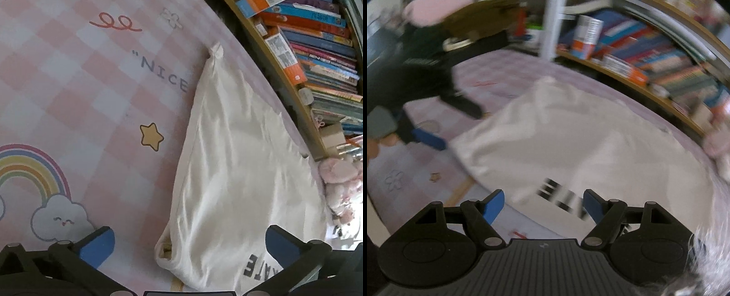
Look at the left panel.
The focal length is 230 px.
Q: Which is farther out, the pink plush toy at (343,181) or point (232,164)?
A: pink plush toy at (343,181)
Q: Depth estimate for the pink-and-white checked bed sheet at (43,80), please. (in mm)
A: 139
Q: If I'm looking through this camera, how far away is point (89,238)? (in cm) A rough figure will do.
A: 10
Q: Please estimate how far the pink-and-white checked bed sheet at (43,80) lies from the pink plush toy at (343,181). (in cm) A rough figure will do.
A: 77
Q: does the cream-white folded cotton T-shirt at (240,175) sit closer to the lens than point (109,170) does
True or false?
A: False.
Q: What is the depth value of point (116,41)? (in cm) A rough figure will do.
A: 20
